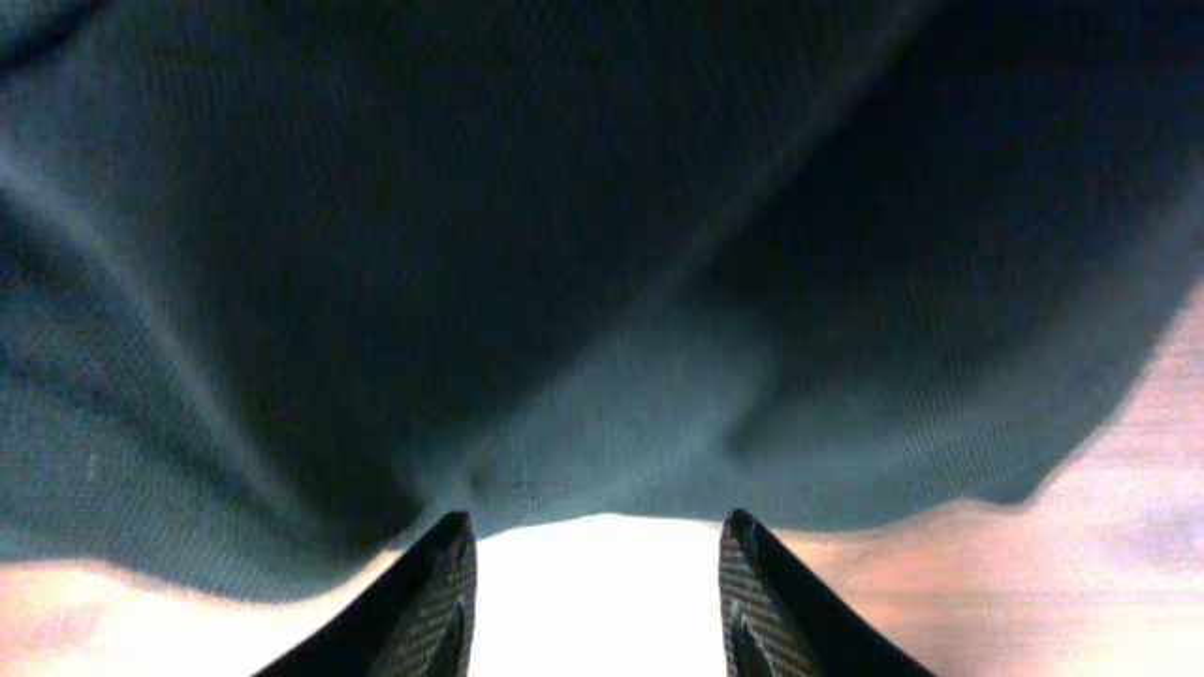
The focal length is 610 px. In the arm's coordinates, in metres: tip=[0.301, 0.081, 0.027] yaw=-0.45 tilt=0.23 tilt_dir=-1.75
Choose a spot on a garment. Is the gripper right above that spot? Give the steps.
Garment: pixel (520, 262)
Where the gripper would land: (584, 387)
Offset right in the picture: about -0.011 m
Offset up in the picture: about 0.031 m
Picture right, in the arm's axes = (cos(yaw), sin(yaw)) = (cos(-0.45), sin(-0.45)) = (0.900, -0.435)
Picture up, in the arm's axes = (-sin(yaw), cos(yaw)) = (0.435, 0.900)
Move = offset right * picture right + offset up * picture up = -0.011 * (0.900, -0.435) + 0.031 * (0.435, 0.900) = (0.004, 0.033) m
Target = tip + move = (0.301, 0.081) + (0.004, 0.033) = (0.305, 0.114) m
Length of the move = sqrt(0.004^2 + 0.033^2) = 0.033 m
Lined up (within 0.02 m)? 0.033 >= 0.02, so no
